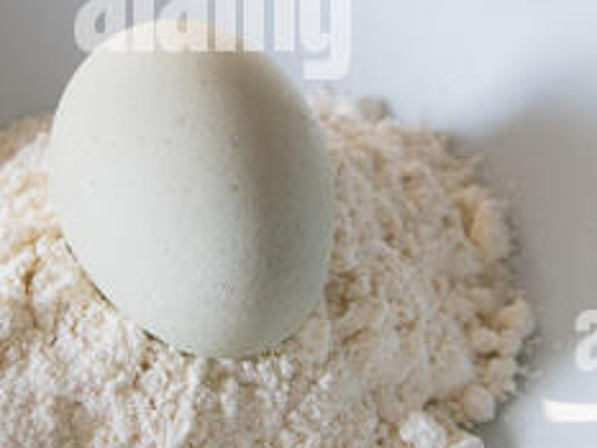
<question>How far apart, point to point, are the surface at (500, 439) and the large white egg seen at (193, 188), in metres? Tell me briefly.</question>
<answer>0.076 metres</answer>
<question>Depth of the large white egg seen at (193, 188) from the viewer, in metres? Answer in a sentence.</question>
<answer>The camera is 0.373 metres from the large white egg seen at (193, 188).</answer>
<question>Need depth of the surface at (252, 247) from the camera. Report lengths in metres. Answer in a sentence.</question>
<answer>The camera is 0.374 metres from the surface at (252, 247).</answer>
